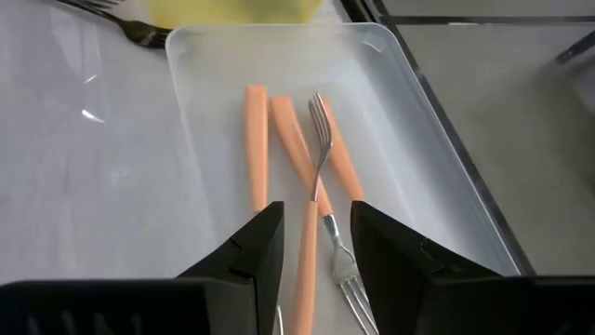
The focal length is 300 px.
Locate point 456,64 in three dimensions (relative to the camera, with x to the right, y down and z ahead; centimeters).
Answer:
(99.0, -62.5, 186.2)

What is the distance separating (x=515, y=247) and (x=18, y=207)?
5.781 ft

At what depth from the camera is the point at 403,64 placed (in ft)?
0.887

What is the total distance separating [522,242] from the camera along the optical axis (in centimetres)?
144.2

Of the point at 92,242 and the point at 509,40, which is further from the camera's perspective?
the point at 509,40

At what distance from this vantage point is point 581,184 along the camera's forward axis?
1736 millimetres

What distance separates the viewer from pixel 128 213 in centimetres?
21.0

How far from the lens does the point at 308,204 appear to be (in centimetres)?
23.7

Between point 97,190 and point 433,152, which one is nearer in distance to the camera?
point 97,190

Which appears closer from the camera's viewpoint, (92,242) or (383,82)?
(92,242)

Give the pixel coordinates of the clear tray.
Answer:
(390, 56)

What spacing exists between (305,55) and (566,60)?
9.564ft

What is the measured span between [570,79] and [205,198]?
2.895m

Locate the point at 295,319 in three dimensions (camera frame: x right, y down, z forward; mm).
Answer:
(-1, 102, 201)

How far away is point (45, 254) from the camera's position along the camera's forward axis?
0.187 meters

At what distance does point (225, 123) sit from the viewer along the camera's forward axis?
0.836ft

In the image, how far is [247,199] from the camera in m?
0.233
